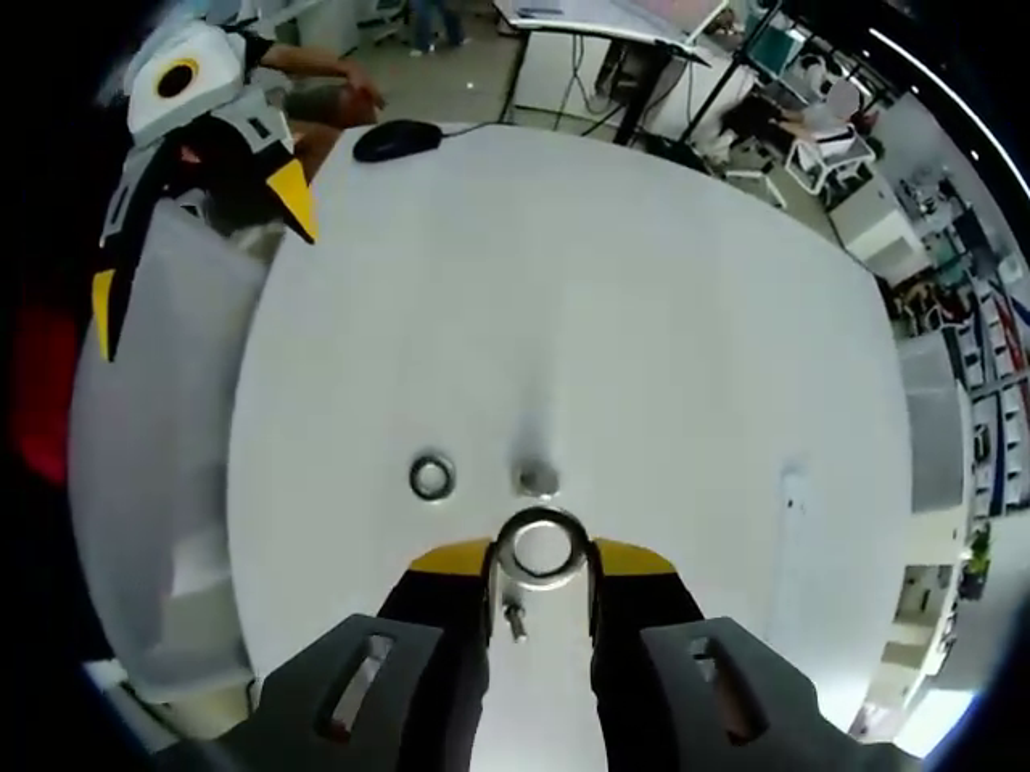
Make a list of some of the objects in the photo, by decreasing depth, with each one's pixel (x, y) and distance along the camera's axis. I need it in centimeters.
1. black computer mouse: [388, 140]; 29.4 cm
2. small metal bolt: [533, 478]; 25.3 cm
3. small metal bolt: [514, 615]; 21.9 cm

